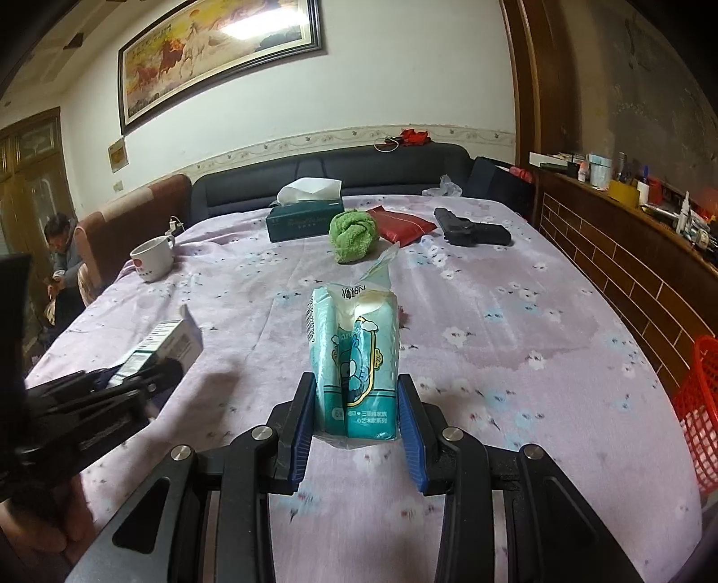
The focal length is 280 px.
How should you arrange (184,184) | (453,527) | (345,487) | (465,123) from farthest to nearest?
(184,184), (465,123), (345,487), (453,527)

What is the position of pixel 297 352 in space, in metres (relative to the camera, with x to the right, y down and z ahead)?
(-0.051, 0.039, 0.244)

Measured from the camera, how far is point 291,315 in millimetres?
290

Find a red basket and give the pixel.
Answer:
(699,394)

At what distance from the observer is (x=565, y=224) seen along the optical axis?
0.756 meters

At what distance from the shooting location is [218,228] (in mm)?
550

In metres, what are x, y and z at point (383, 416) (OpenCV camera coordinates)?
(0.011, 0.041, 0.098)

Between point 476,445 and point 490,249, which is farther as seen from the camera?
point 490,249

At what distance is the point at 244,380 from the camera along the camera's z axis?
0.220 meters

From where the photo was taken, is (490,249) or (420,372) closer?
(420,372)

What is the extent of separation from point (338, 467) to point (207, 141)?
7.036 ft

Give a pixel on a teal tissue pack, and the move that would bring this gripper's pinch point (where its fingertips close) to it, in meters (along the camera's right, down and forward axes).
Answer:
(354,354), offset (-0.001, -0.019, -0.023)

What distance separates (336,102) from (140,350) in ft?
5.729

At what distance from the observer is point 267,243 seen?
0.481m

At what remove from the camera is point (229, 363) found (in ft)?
0.776

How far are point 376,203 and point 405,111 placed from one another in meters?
1.245

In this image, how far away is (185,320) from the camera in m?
0.184

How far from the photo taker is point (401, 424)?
3.69 inches

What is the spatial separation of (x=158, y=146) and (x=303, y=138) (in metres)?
1.274
